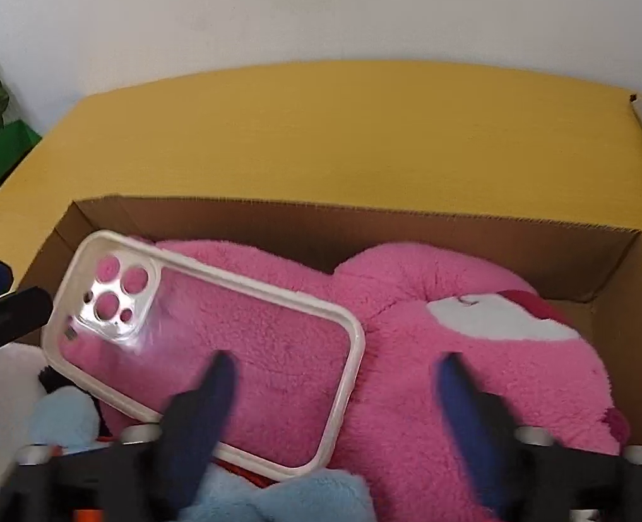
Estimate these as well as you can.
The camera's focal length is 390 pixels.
<question>What is the true 3D distance from the point at [303, 347] to the pink plush near [404, 357] (inches)?</question>
<answer>1.7 inches</answer>
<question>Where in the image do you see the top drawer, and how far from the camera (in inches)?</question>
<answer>This image doesn't seem to have a top drawer in it.</answer>
<question>farther from camera: the point at [180, 178] than the point at [367, 288]?</question>
<answer>yes</answer>
<question>Checking: how far is the yellow table near [341, 136] from my camera right now (inches)?</question>
<answer>16.5 inches</answer>
